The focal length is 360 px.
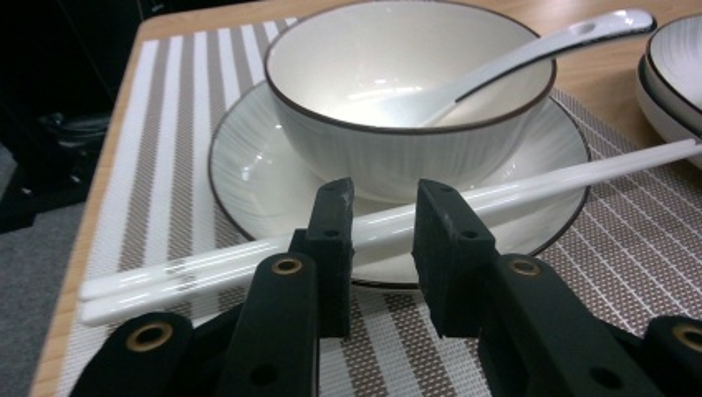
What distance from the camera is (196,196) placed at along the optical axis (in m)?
0.198

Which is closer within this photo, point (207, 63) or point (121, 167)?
point (121, 167)

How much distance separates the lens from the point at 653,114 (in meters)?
0.190

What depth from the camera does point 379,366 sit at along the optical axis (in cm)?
13.2

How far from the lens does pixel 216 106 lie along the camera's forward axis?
0.260m

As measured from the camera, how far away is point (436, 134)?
10.8 centimetres

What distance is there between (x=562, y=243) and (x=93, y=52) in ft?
4.492

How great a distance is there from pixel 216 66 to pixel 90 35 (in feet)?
3.543

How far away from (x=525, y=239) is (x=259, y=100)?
159 millimetres

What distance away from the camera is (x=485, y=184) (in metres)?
0.183

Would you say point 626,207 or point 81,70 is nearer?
point 626,207

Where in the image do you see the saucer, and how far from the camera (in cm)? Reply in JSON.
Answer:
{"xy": [249, 166], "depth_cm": 18.9}

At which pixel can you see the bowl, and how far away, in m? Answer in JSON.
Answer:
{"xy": [398, 86], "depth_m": 0.193}

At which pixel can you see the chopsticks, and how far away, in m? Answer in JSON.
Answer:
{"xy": [530, 181], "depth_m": 0.141}

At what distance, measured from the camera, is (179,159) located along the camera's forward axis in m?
0.220

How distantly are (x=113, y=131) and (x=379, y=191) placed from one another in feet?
0.695

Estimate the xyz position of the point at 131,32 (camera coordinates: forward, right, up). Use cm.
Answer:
(110.9, -68.0, 52.0)

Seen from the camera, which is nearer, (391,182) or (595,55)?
(391,182)

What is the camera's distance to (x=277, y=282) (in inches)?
2.48

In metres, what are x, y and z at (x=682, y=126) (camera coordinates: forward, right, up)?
(0.171, 0.160, 0.035)
